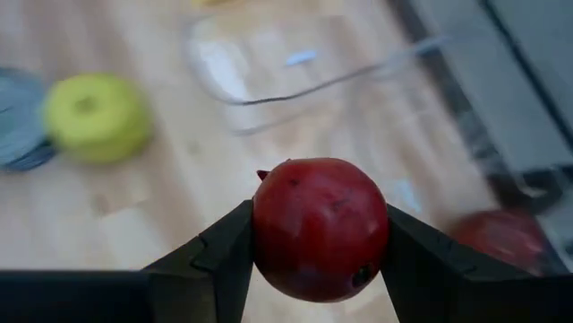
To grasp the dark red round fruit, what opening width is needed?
Around 0.041 metres across.

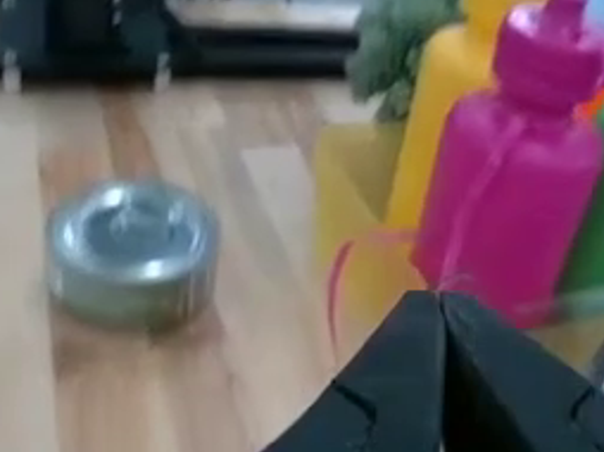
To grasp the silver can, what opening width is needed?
Around 0.080 metres across.

